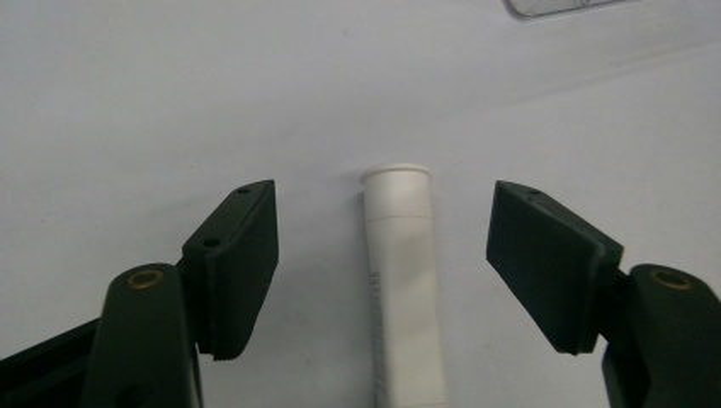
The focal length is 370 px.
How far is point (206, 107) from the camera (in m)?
0.149
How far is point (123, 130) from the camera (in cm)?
14.1
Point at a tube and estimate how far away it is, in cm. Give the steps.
Position in the image: (403, 281)
Edge pixels: (371, 289), (437, 285)
Span in the image = √((437 − 371)² + (289 − 285)²) = 66 px
True span ≈ 2.4 cm
Distance from the camera = focal length × true span / span in the image = 370 × 2.4 / 66 = 13.5 cm
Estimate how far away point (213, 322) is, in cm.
7.2
